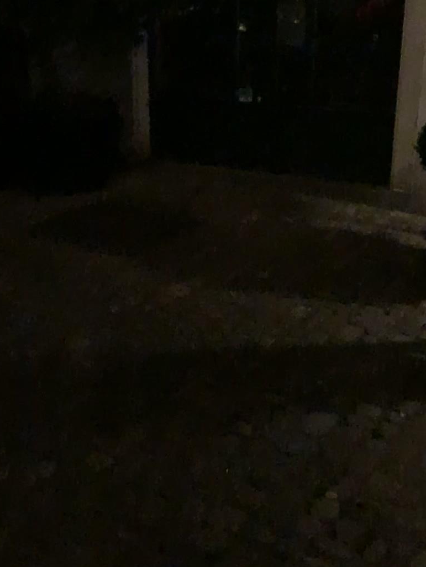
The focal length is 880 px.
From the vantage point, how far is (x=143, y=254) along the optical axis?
456 cm

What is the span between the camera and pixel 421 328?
12.5 ft

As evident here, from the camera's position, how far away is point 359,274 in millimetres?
4393

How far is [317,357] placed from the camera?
11.5 feet

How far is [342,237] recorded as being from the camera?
4946 millimetres

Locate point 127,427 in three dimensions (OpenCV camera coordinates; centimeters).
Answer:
(-28, 48, 293)

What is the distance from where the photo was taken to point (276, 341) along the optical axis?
11.9 feet

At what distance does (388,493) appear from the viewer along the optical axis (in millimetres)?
2600

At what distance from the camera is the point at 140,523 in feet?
7.96

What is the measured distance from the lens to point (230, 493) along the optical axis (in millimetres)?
2579

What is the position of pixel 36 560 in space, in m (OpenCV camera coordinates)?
(-0.45, 0.70, 2.26)
